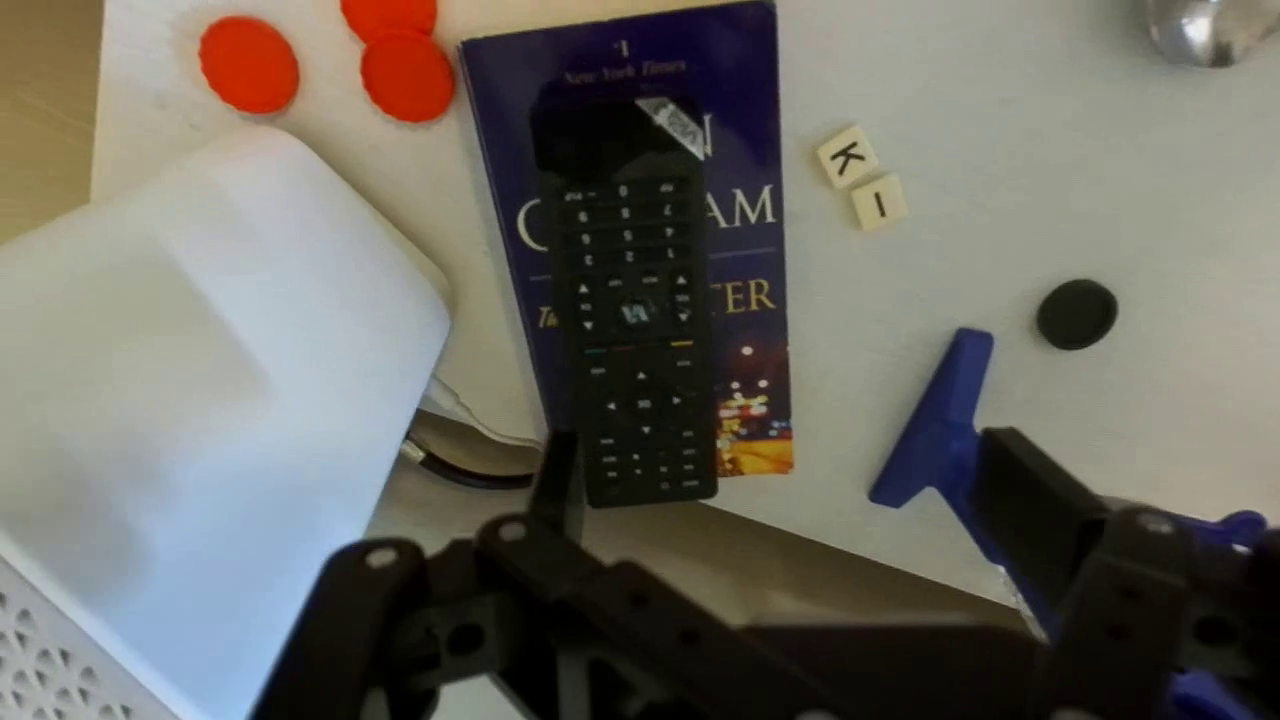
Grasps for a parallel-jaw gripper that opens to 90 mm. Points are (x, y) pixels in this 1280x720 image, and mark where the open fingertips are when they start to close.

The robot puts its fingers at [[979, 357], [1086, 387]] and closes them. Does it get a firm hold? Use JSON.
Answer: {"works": false, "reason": "slips"}

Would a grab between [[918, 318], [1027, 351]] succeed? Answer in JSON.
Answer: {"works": false, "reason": "slips"}

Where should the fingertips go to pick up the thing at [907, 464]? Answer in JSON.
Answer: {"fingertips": [[874, 421], [980, 447]]}

